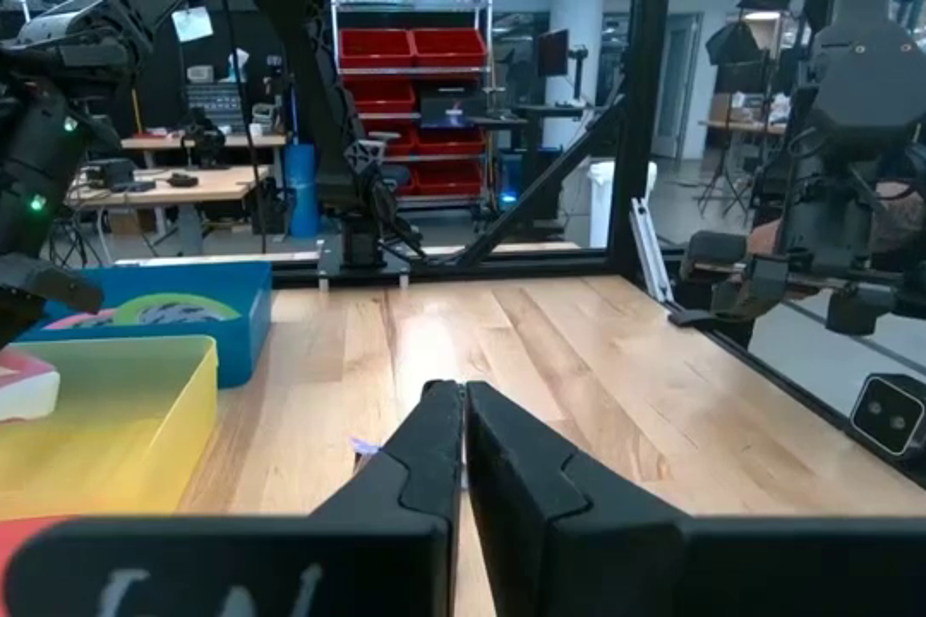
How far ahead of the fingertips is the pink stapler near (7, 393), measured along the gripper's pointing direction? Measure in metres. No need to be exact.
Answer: 0.24 m
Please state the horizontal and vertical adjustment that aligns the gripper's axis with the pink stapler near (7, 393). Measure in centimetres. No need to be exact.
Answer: left: 30 cm, then down: 13 cm
